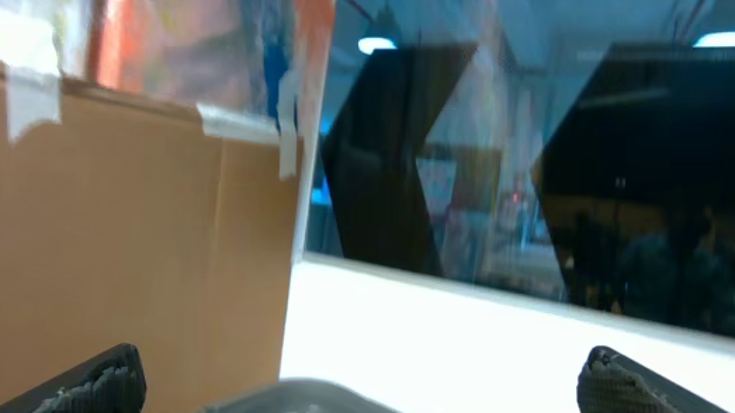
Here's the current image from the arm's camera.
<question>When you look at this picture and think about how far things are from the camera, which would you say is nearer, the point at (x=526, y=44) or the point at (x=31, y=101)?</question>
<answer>the point at (x=31, y=101)</answer>
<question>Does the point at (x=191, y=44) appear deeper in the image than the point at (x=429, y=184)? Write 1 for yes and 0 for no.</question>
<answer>0</answer>
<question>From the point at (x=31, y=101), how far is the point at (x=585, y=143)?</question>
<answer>74.5 cm</answer>
